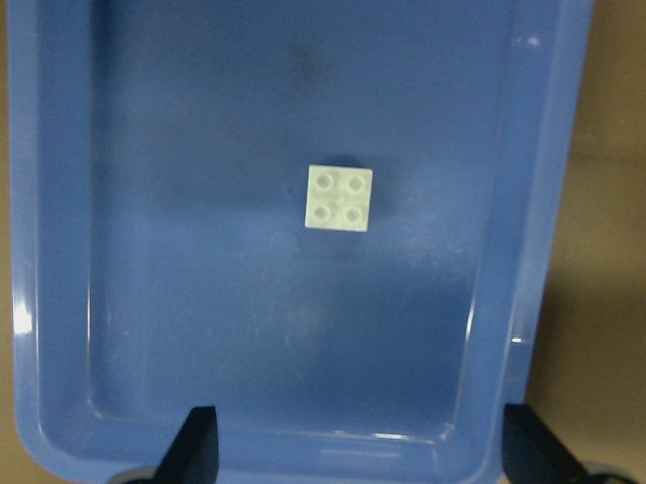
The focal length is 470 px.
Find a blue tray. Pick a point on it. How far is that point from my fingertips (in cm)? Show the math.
Where the fingertips would meet: at (361, 411), depth ≈ 16.0 cm
Blue tray: at (361, 357), depth ≈ 28.6 cm
Forward = object depth - fingertip depth = 28.6 - 16.0 = 12.6 cm
Right of the fingertips ≈ 0.9 cm
Down from the fingertips ≈ 1.3 cm
Total distance = sqrt(forward^2 + right^2 + down^2) = sqrt(12.6^2 + 0.9^2 + 1.3^2) = 12.7 cm
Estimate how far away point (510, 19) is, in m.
0.253
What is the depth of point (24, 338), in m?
0.243
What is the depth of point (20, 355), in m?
0.245
